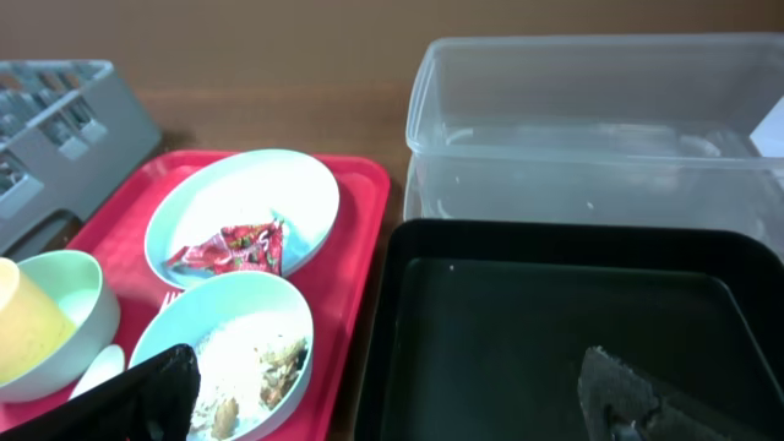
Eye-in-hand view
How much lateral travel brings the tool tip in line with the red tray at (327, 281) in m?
0.053 left
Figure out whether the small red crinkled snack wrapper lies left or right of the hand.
left
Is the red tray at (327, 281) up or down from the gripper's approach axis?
down
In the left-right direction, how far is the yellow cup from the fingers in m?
0.235 left
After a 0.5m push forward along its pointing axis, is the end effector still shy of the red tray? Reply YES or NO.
NO
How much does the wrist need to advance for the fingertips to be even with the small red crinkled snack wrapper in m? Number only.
0.215
